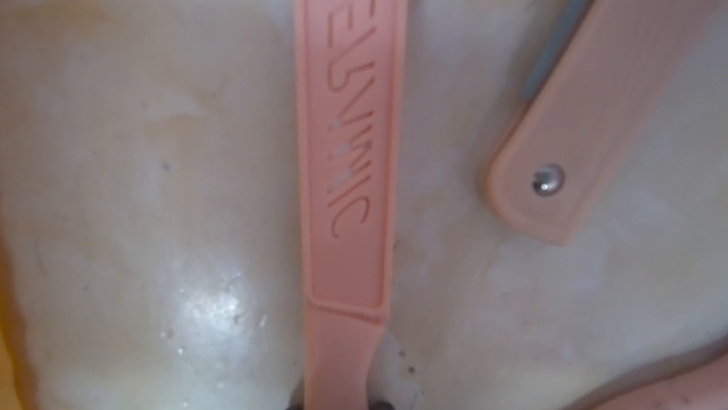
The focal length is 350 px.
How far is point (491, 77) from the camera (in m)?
0.07
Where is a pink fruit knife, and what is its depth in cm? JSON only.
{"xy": [350, 2], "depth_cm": 6.4}
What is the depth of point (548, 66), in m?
0.07
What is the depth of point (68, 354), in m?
0.09
